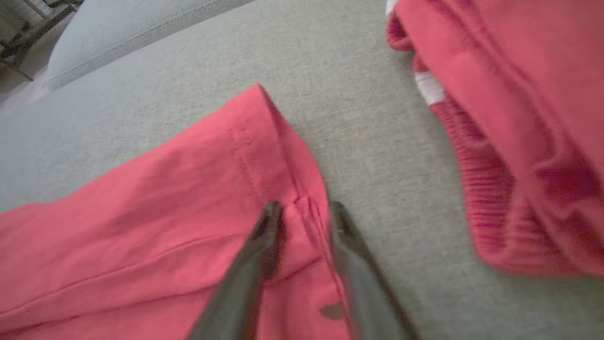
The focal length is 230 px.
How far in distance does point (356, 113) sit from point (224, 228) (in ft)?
0.281

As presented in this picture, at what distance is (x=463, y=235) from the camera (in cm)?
8.6

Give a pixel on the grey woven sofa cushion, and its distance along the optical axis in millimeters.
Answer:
(377, 118), 115 millimeters

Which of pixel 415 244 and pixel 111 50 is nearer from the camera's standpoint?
pixel 415 244

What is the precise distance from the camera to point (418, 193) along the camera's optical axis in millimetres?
95

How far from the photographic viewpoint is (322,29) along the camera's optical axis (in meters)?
0.160

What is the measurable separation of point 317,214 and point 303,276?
26 mm

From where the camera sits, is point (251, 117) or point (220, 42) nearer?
point (251, 117)

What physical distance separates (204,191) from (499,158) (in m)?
0.118

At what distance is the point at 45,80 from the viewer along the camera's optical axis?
1.399 ft

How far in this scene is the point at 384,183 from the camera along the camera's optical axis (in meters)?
0.100

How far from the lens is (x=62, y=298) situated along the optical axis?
0.103 meters

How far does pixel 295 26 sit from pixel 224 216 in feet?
0.499

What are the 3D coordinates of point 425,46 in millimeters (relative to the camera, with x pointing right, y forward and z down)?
(44, 82, -51)

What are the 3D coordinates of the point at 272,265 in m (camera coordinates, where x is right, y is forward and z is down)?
(-0.012, 0.091, 0.030)

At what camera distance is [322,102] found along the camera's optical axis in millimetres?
127

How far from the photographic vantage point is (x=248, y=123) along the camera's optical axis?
0.108 m

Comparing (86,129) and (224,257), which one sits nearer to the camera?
(224,257)
